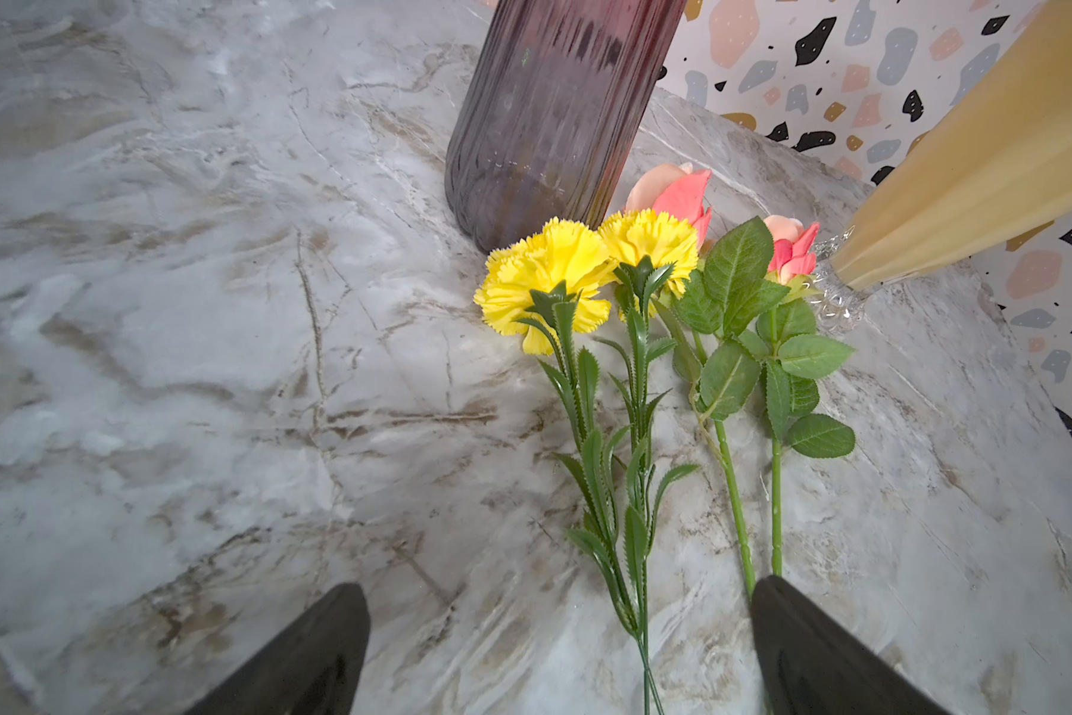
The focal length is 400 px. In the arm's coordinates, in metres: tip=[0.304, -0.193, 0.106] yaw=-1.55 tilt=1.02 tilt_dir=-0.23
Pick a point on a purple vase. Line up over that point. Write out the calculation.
Purple vase: at (549, 112)
Spot straight below the gripper: (473, 602)
Offset right in the picture ≈ -0.002 m
Offset up in the picture ≈ 0.191 m
Picture right, in the arm's axes = (cos(yaw), sin(yaw)) = (cos(-1.55), sin(-1.55)) = (0.021, -1.000)
Picture up, in the arm's axes = (-sin(yaw), cos(yaw)) = (1.000, 0.021)
Move = offset right × picture right + offset up × picture up = -0.002 × (0.021, -1.000) + 0.191 × (1.000, 0.021) = (0.191, 0.006) m
New position = tip + move = (0.304, -0.193) + (0.191, 0.006) = (0.495, -0.187) m
Distance to move = √(0.191² + 0.006²) = 0.191 m
Lined up already (within 0.02 m)? 0.191 ≥ 0.02, so no
